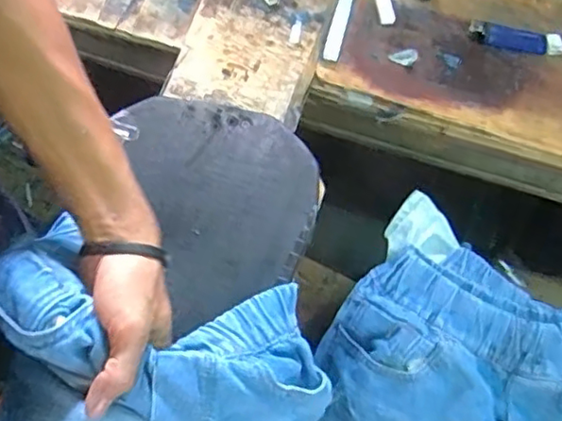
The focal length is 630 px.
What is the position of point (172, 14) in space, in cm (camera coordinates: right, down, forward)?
(-11.1, -19.9, 62.6)

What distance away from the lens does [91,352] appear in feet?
1.31

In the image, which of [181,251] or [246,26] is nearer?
[181,251]

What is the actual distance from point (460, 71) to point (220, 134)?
0.26 metres

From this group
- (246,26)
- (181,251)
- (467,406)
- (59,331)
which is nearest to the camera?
(59,331)

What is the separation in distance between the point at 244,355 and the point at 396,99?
1.002 ft

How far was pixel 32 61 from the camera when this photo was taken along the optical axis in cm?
39.0

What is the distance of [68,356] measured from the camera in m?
0.40

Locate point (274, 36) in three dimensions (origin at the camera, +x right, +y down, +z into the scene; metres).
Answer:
(-0.007, -0.169, 0.605)

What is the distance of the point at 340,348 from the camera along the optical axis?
60.0 centimetres

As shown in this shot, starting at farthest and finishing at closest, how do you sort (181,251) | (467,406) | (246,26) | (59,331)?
(246,26) > (467,406) > (181,251) > (59,331)

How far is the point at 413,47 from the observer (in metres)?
0.63

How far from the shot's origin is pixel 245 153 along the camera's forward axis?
538mm

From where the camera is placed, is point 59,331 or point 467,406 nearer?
point 59,331

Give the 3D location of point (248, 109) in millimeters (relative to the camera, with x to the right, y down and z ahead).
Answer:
(-30, -92, 571)

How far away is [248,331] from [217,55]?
10.89 inches

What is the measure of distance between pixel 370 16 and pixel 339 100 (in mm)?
103

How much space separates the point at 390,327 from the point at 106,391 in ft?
0.89

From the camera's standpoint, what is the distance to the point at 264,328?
1.525ft

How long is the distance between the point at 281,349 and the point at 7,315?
0.630 feet

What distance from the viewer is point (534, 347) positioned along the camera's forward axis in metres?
0.56

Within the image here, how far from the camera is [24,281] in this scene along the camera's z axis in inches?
15.98

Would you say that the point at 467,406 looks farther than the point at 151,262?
Yes
